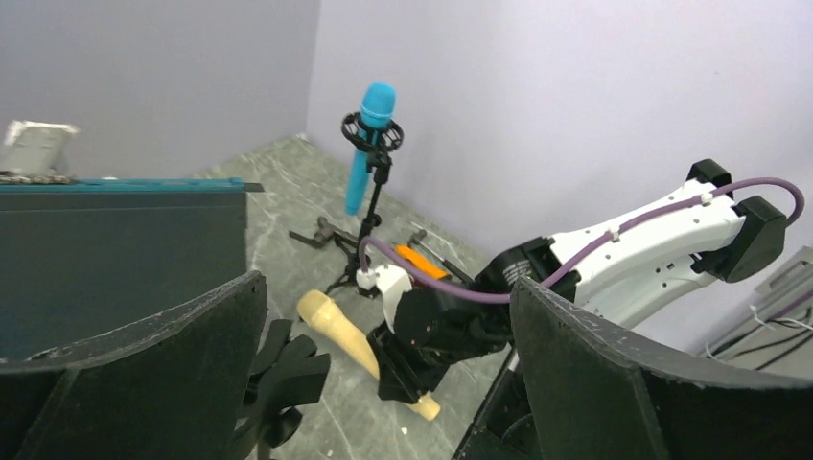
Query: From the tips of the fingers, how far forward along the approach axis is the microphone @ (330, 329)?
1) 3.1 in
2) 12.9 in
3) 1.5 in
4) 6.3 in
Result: 4)
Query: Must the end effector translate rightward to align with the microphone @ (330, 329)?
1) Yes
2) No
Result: 2)
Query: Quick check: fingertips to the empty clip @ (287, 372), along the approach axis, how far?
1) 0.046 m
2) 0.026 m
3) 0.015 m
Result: 3)
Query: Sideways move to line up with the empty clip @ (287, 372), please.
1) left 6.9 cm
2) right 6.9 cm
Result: 1)
